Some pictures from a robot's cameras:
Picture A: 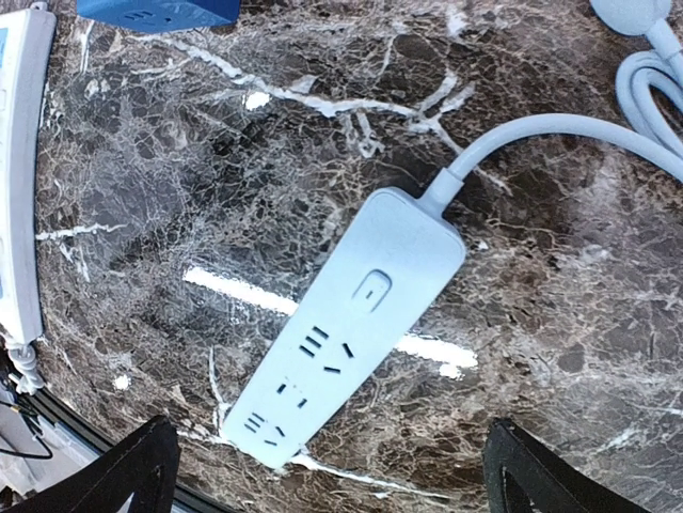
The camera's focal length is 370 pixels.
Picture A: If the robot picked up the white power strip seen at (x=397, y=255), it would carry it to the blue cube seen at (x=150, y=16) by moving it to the left in the frame.
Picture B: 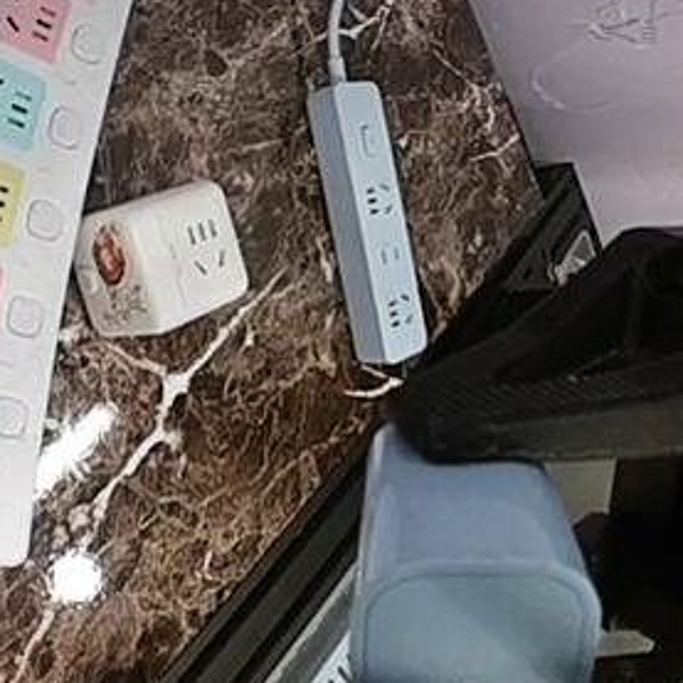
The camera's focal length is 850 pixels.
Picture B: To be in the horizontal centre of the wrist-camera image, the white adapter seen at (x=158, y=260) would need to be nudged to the right.
